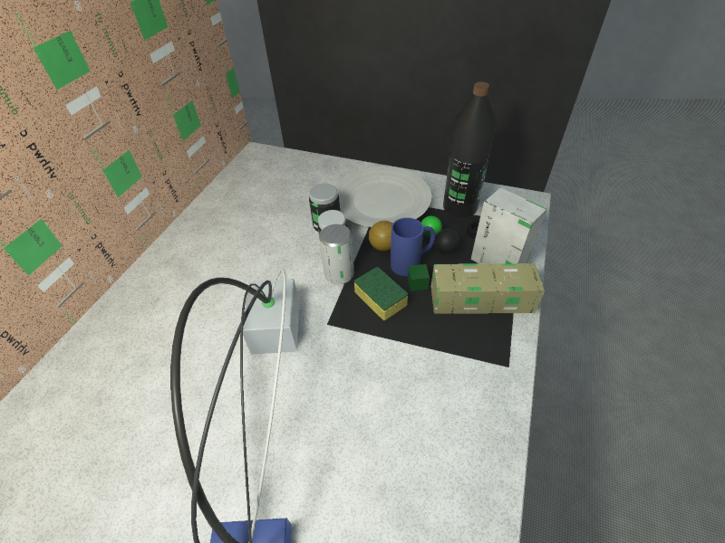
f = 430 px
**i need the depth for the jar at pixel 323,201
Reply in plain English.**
The depth of the jar at pixel 323,201 is 38.0 inches.

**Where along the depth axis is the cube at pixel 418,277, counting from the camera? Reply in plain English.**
The depth of the cube at pixel 418,277 is 34.8 inches.

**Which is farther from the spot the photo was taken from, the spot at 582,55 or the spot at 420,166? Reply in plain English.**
As for the spot at 582,55 and the spot at 420,166, the farther away is the spot at 420,166.

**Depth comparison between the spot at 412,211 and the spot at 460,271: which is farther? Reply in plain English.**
Comparing how far the spot at 412,211 and the spot at 460,271 are from the camera, the farther is the spot at 412,211.

